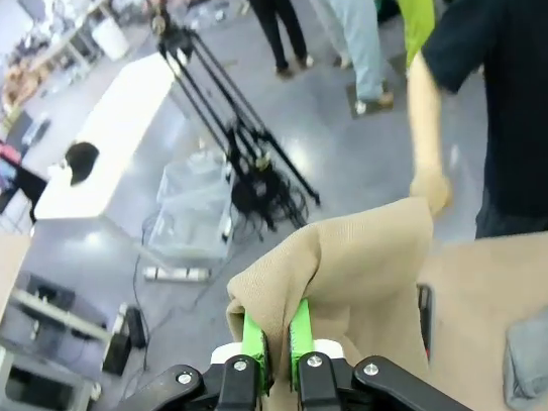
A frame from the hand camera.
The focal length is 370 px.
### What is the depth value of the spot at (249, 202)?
2.20 metres.

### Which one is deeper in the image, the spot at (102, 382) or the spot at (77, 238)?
The spot at (77, 238).

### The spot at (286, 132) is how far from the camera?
2.48 metres.

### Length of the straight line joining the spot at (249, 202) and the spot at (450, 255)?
1.55 metres.

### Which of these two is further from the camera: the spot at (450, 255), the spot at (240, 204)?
The spot at (240, 204).

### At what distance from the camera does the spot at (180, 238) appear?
2.29 metres.

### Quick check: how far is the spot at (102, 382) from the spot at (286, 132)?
2.03 metres.

